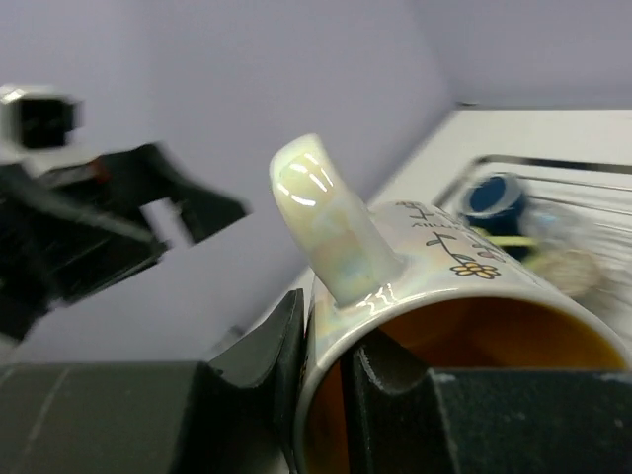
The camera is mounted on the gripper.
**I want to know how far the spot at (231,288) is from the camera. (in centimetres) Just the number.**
81.1

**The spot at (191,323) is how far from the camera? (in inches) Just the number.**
31.3

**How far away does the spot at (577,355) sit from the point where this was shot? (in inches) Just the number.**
3.9

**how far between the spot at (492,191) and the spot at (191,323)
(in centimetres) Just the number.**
62.0

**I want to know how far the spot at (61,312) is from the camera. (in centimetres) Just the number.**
68.0

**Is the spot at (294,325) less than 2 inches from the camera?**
nope

